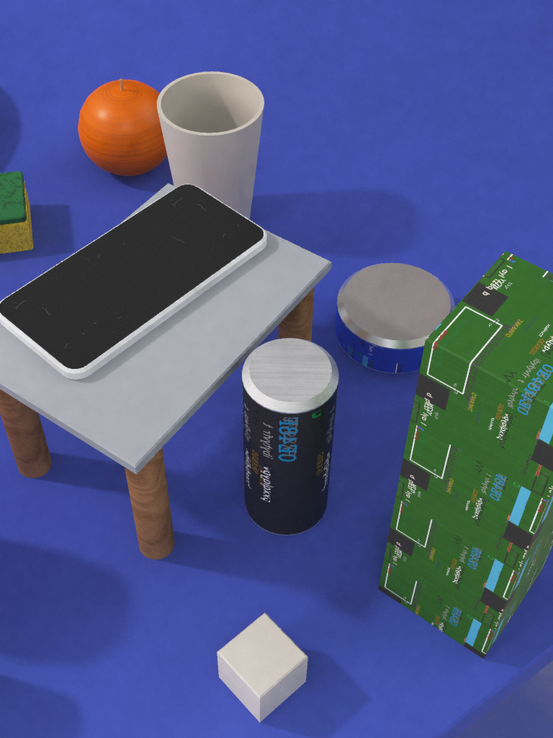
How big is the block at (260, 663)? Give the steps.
Physical span ≈ 4.6 cm
Edge pixels: (235, 636), (289, 695)
Span in the image = √((289 - 235)² + (695 - 636)²) = 80 px
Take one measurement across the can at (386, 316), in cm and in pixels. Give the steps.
Physical span ≈ 8.6 cm
Edge pixels: (360, 364), (414, 266)
Span in the image = √((414 - 360)² + (364 - 266)²) = 112 px
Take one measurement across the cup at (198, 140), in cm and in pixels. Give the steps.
Physical span ≈ 7.0 cm
Edge pixels: (163, 136), (257, 148)
Span in the image = √((257 - 163)² + (148 - 136)²) = 95 px
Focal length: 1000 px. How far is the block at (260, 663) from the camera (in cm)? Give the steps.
Distance from the camera = focal length · physical span / span in the image = 1000 · 4.6 / 80 = 57.5 cm
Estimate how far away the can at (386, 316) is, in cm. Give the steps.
Distance from the camera = focal length · physical span / span in the image = 1000 · 8.6 / 112 = 76.8 cm
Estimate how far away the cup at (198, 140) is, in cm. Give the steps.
Distance from the camera = focal length · physical span / span in the image = 1000 · 7.0 / 95 = 73.7 cm
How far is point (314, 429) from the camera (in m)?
0.547
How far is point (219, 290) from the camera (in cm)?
60.4
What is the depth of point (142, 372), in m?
0.561
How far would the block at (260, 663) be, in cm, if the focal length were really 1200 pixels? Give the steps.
Distance from the camera = focal length · physical span / span in the image = 1200 · 4.6 / 80 = 69.0 cm
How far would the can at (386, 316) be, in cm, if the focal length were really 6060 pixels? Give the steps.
Distance from the camera = focal length · physical span / span in the image = 6060 · 8.6 / 112 = 465.3 cm
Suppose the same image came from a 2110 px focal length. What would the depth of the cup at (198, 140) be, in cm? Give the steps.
Distance from the camera = focal length · physical span / span in the image = 2110 · 7.0 / 95 = 155.5 cm
